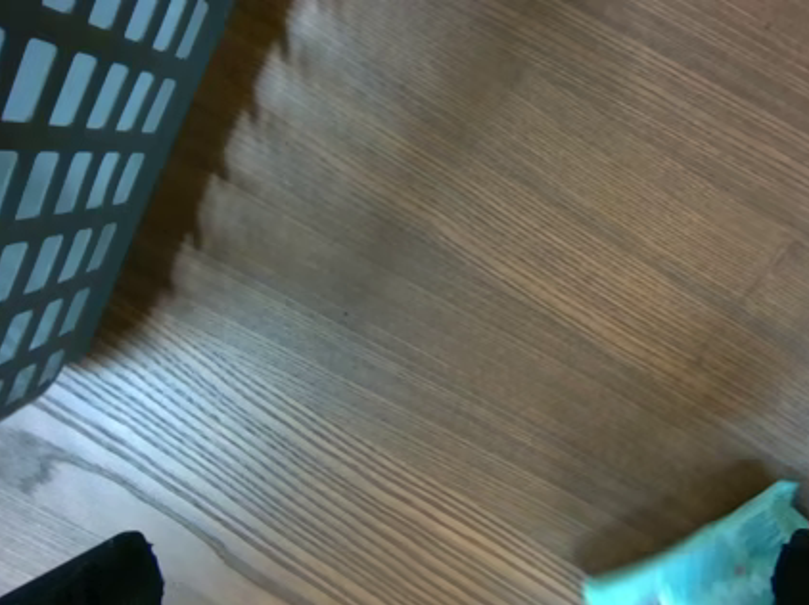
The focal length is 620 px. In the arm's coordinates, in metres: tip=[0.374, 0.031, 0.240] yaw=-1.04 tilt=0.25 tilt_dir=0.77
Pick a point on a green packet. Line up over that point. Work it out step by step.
Green packet: pixel (685, 602)
Spot straight below the gripper: (497, 312)
Error right in the picture ~ 0.109 m
Error up in the picture ~ -0.159 m
Picture right, in the arm's axes = (cos(yaw), sin(yaw)) = (cos(-1.04), sin(-1.04)) = (0.506, -0.862)
Picture up, in the arm's axes = (-sin(yaw), cos(yaw)) = (0.862, 0.506)
Move = error right * picture right + error up * picture up = 0.109 * (0.506, -0.862) + (-0.159) * (0.862, 0.506) = (-0.082, -0.174) m
New position = tip + move = (0.374, 0.031) + (-0.082, -0.174) = (0.292, -0.143) m
Length of the move = sqrt((-0.082)**2 + (-0.174)**2) = 0.192 m
Lined up to begin with (within 0.02 m)? 0.192 >= 0.02, so no
